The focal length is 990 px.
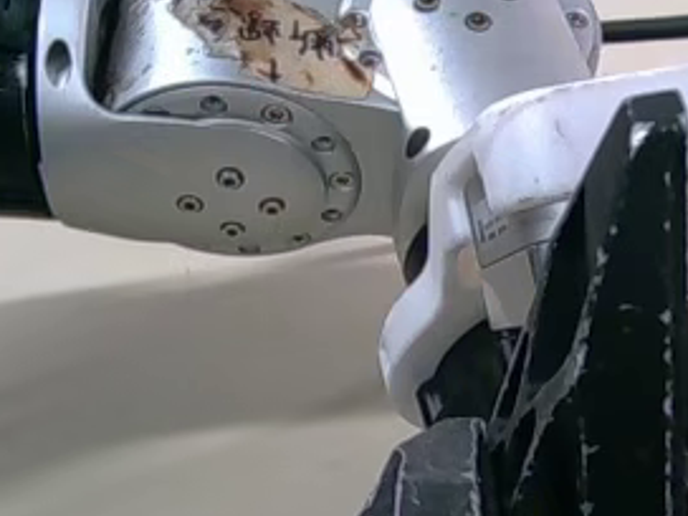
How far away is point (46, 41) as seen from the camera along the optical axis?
7.84 inches

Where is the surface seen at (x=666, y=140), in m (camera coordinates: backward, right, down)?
(-0.068, 0.023, -0.008)

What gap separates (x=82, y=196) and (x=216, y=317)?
7.4 cm

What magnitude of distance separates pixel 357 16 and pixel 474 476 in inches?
5.87

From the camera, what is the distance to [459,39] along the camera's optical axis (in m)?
0.20

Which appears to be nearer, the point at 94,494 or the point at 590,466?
the point at 590,466

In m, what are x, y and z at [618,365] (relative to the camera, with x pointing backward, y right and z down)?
(-0.068, 0.019, 0.008)

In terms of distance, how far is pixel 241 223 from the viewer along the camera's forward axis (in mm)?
213

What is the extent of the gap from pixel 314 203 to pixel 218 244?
0.02 meters

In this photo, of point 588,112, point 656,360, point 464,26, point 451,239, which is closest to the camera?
point 656,360

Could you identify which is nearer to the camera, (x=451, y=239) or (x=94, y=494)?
(x=451, y=239)

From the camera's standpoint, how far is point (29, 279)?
302 millimetres

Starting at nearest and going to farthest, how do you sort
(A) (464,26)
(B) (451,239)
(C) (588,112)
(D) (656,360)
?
(D) (656,360), (C) (588,112), (B) (451,239), (A) (464,26)

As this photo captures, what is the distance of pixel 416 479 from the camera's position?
76 mm

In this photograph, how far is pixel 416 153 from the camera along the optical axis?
0.643 feet

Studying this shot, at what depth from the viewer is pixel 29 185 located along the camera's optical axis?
21.1 centimetres

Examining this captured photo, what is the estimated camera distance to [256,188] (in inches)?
8.12

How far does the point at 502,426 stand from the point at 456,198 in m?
0.06

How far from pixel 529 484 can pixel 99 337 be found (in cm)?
21.6

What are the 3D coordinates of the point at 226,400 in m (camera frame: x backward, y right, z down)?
(-0.248, -0.028, 0.036)

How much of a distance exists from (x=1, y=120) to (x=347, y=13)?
0.229 feet

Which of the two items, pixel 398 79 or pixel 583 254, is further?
pixel 398 79

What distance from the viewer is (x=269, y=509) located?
0.22 metres
